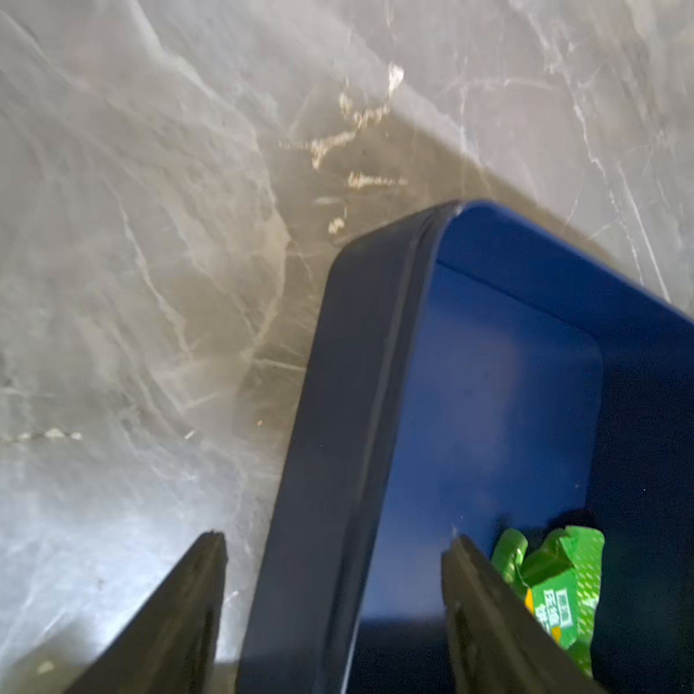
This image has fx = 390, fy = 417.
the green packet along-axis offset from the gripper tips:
2.0 inches.
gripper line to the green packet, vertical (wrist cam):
Down: 3.5 inches.
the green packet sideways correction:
Right: 4.1 inches.
